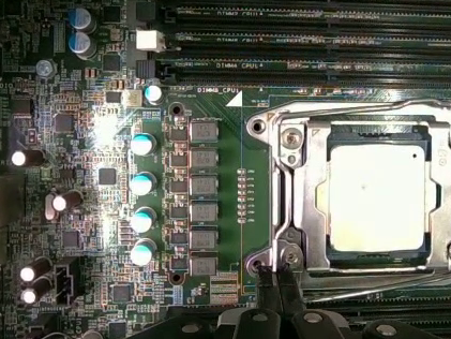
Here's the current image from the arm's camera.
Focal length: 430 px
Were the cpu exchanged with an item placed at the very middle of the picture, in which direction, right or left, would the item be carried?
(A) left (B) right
(B)
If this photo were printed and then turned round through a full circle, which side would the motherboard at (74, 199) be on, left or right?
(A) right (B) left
(B)
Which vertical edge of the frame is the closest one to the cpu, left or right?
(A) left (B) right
(B)
